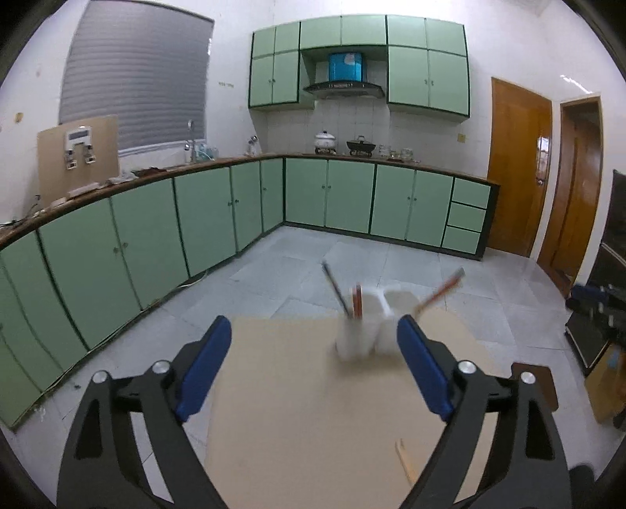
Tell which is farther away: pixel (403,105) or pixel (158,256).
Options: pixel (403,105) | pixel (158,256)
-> pixel (403,105)
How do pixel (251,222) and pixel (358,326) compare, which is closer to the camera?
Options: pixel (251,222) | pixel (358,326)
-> pixel (358,326)
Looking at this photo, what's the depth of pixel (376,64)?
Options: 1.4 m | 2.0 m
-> 2.0 m
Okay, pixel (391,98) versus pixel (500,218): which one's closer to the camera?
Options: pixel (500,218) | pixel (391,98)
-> pixel (391,98)
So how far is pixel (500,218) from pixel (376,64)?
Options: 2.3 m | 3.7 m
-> 2.3 m
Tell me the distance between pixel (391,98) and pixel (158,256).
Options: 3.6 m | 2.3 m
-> 2.3 m
